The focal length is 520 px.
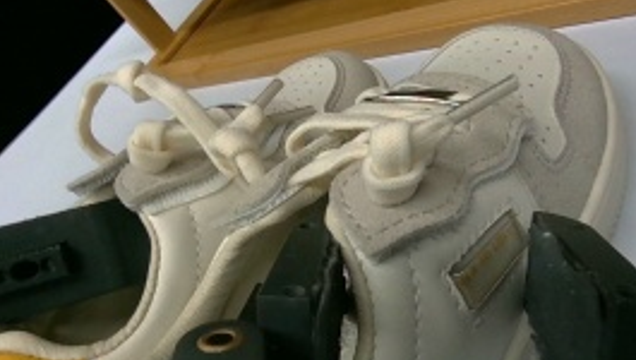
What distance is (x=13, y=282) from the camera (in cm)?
11.0

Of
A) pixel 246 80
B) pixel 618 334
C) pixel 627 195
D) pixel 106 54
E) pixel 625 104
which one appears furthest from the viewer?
pixel 106 54

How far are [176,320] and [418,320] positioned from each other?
66mm

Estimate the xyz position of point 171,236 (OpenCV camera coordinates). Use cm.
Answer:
(-3.4, 1.4, 13.0)

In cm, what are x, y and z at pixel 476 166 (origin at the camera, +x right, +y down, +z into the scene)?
(3.0, -0.3, 9.7)

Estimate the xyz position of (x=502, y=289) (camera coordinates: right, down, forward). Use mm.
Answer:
(33, 20, 90)

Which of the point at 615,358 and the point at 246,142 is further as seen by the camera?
the point at 246,142

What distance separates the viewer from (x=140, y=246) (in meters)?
0.135

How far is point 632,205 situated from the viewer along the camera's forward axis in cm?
13.1

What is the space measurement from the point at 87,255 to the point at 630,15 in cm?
18.8

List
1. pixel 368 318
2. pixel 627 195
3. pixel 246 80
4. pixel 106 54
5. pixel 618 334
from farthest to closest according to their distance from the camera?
pixel 106 54
pixel 246 80
pixel 627 195
pixel 368 318
pixel 618 334

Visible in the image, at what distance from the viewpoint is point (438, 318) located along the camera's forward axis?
0.272ft

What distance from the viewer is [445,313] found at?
0.083m

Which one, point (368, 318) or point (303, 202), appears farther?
point (303, 202)

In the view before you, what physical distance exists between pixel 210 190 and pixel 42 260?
0.040m

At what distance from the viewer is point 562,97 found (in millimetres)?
123

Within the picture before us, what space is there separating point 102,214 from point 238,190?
31mm

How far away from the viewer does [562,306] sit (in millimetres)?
73

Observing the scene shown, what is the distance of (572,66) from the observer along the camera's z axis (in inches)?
5.21

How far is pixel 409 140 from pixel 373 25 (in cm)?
18.2

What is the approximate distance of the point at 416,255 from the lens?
0.275 feet

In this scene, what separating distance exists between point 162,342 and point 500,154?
0.087 metres

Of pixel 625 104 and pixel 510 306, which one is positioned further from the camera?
pixel 625 104
